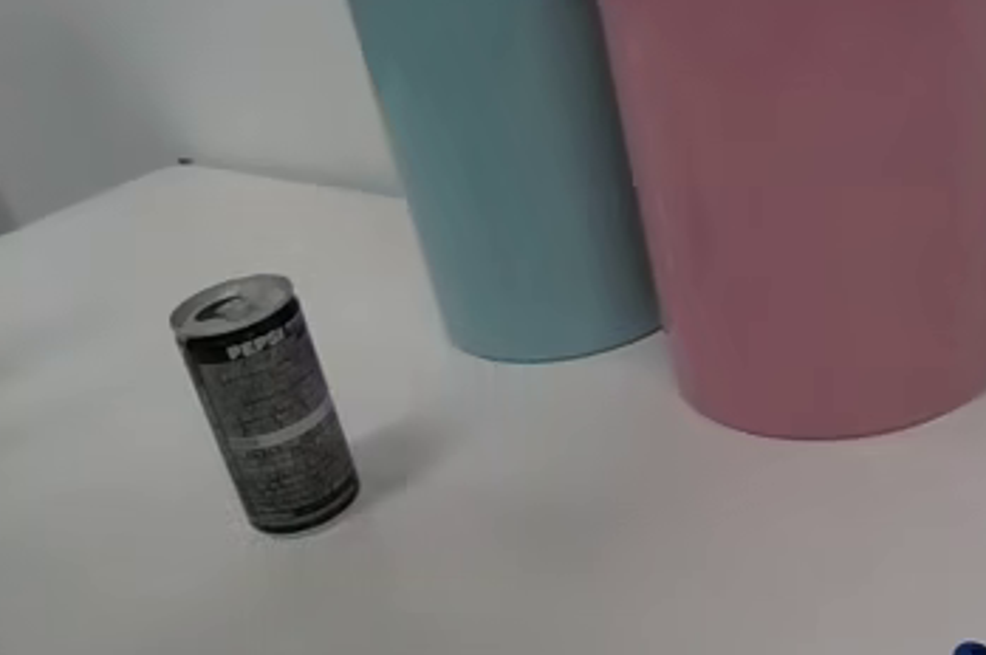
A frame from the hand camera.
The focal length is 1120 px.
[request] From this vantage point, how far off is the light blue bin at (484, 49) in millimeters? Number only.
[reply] 497
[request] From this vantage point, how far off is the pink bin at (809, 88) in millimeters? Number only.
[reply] 391
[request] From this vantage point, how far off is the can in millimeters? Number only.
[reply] 442
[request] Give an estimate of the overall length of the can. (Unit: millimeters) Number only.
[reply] 110
